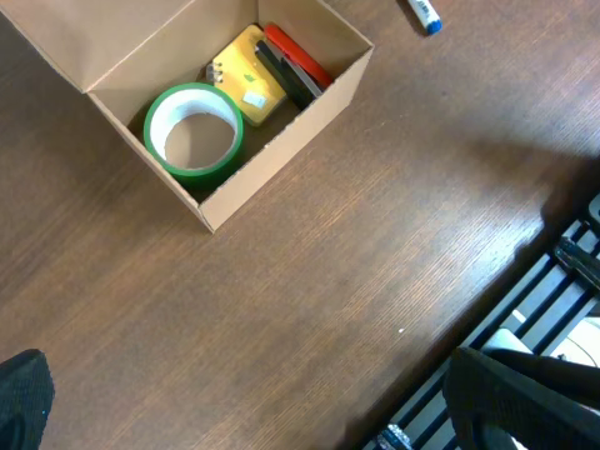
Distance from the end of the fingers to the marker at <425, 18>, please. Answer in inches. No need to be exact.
The distance separating the marker at <425, 18> from the fingertips is 18 in.
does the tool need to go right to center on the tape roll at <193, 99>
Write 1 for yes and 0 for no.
0
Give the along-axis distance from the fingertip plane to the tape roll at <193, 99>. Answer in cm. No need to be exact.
The forward distance from the fingertips along the tool axis to the tape roll at <193, 99> is 33 cm.
